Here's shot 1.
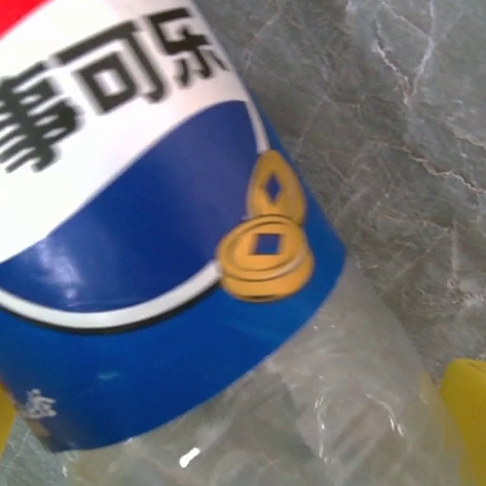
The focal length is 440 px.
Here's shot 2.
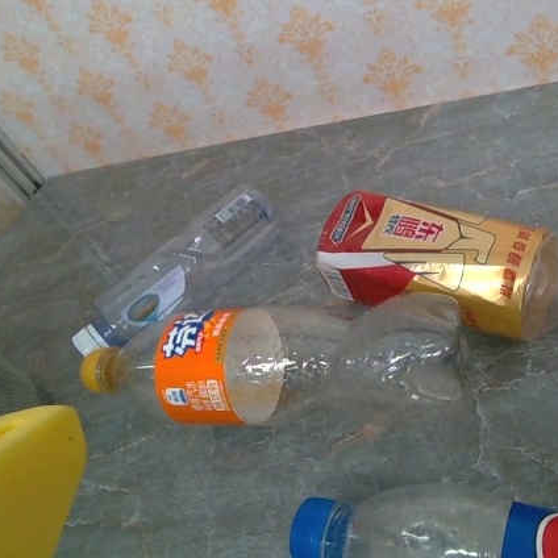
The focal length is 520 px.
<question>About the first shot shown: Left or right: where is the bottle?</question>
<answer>left</answer>
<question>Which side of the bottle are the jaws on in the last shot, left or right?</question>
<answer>left</answer>
